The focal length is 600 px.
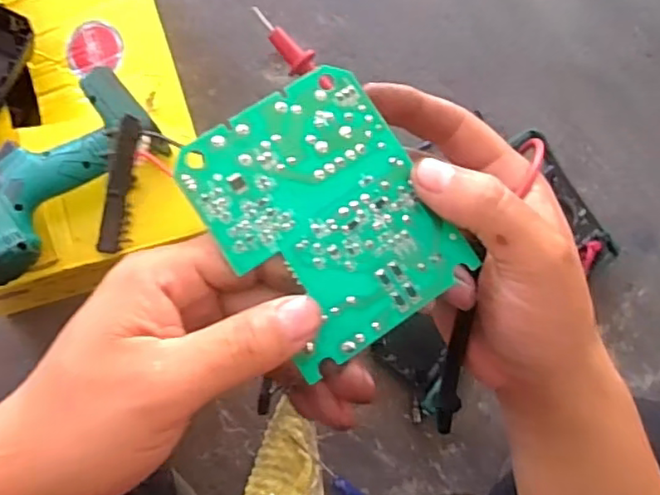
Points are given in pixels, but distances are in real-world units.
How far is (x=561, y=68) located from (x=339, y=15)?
31.5cm

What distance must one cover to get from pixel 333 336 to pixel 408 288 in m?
0.035

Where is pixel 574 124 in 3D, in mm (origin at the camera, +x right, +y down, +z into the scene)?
(335, -167, 827)

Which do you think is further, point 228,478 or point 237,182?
point 228,478

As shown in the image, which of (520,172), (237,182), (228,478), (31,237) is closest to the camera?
(237,182)

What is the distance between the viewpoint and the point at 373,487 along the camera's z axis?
0.739 meters

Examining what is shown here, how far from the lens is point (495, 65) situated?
2.697ft

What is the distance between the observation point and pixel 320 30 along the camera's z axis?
0.800 m

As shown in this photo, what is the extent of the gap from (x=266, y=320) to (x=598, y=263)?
66.7 cm

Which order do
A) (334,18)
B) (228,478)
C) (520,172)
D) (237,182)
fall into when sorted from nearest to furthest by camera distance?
1. (237,182)
2. (520,172)
3. (228,478)
4. (334,18)

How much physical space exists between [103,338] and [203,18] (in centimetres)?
66.5

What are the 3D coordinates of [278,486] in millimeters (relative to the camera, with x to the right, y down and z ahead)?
(-61, 284, 721)

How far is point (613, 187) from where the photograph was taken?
0.825 m

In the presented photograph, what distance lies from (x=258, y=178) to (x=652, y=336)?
0.739 m

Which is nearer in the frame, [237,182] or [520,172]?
[237,182]

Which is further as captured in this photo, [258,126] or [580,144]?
[580,144]

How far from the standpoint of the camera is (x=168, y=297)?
8.55 inches

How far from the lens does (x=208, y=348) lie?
0.200 metres

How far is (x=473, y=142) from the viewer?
10.65 inches

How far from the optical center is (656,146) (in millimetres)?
816

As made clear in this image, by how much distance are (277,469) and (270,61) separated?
514 mm

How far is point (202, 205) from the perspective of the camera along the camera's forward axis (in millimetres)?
227

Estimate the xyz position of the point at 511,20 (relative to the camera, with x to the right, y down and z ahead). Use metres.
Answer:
(0.248, -0.310, 0.826)
